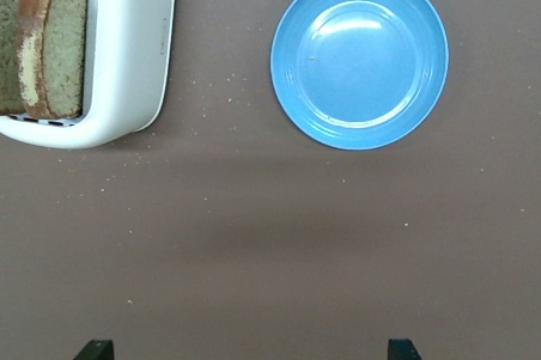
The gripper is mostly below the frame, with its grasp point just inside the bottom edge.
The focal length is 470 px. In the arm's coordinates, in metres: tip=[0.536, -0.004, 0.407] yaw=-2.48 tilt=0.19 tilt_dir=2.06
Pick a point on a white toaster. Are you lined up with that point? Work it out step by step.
White toaster: at (128, 14)
Going straight down, the gripper lands at: (283, 132)
Offset right in the picture ~ -0.125 m
Offset up in the picture ~ 0.131 m
Picture right, in the arm's axes = (cos(yaw), sin(yaw)) = (cos(-2.48), sin(-2.48)) = (-0.789, -0.614)
Picture up, in the arm's axes = (-sin(yaw), cos(yaw)) = (0.614, -0.789)
Move = offset right * picture right + offset up * picture up = -0.125 * (-0.789, -0.614) + 0.131 * (0.614, -0.789) = (0.179, -0.027) m
Target = tip + move = (0.536, -0.004) + (0.179, -0.027) = (0.715, -0.031) m
Distance to move = sqrt(0.179**2 + (-0.027)**2) = 0.181 m
Lined up (within 0.02 m)? 0.181 >= 0.02, so no
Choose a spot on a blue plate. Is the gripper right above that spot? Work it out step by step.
Blue plate: at (360, 58)
Going straight down, the gripper lands at: (283, 132)
Offset right in the picture ~ 0.091 m
Offset up in the picture ~ 0.086 m
Picture right, in the arm's axes = (cos(yaw), sin(yaw)) = (cos(-2.48), sin(-2.48)) = (-0.789, -0.614)
Picture up, in the arm's axes = (-sin(yaw), cos(yaw)) = (0.614, -0.789)
Move = offset right * picture right + offset up * picture up = 0.091 * (-0.789, -0.614) + 0.086 * (0.614, -0.789) = (-0.019, -0.124) m
Target = tip + move = (0.536, -0.004) + (-0.019, -0.124) = (0.517, -0.128) m
Distance to move = sqrt((-0.019)**2 + (-0.124)**2) = 0.125 m
Lined up (within 0.02 m)? 0.125 >= 0.02, so no
